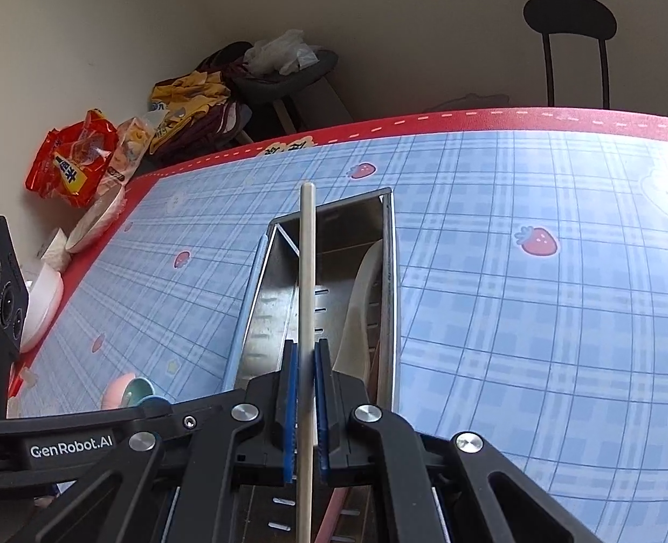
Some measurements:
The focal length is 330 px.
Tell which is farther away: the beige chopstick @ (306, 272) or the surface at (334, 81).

the surface at (334, 81)

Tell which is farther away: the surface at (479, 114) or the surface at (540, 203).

the surface at (479, 114)

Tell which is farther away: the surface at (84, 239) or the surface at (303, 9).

the surface at (303, 9)

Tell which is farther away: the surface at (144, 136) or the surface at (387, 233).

the surface at (144, 136)

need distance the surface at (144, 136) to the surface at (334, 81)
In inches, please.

about 26.1 inches

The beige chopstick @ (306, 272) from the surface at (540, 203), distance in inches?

about 7.0 inches

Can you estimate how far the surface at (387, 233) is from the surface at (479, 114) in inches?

about 8.4 inches

